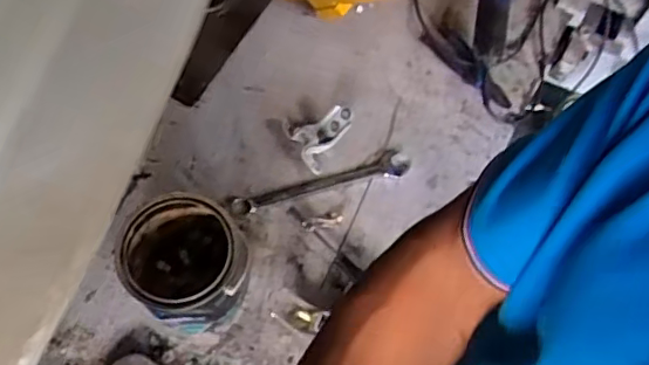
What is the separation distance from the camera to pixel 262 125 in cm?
107.7

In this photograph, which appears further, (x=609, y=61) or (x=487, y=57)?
(x=609, y=61)

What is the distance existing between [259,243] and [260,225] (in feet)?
0.099

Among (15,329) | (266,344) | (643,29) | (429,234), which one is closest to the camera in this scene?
(15,329)

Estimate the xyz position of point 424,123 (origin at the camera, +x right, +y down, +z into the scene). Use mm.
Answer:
(168, -99, 1095)

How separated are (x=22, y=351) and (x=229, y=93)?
3.238ft

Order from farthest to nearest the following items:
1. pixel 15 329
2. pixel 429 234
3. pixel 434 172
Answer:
pixel 434 172, pixel 429 234, pixel 15 329

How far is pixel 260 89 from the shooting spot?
1106 mm

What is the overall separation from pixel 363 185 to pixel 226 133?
0.794ft

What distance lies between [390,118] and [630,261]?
2.645 feet

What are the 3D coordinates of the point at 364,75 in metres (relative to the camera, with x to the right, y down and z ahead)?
(0.069, -0.184, 1.119)

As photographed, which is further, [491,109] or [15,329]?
[491,109]

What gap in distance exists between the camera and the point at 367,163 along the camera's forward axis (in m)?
1.047

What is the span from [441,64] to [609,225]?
872mm

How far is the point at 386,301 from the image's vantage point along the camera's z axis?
0.429 meters

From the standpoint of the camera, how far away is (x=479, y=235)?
1.246ft

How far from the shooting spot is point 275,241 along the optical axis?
100.2 centimetres

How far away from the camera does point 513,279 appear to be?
1.247 feet

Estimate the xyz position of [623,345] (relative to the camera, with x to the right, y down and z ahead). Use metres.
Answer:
(0.124, 0.068, 0.270)

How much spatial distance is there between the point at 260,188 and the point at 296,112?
0.137 m

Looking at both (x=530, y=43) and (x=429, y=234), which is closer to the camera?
(x=429, y=234)

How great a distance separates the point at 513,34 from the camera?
3.948ft

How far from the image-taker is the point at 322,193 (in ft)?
3.377
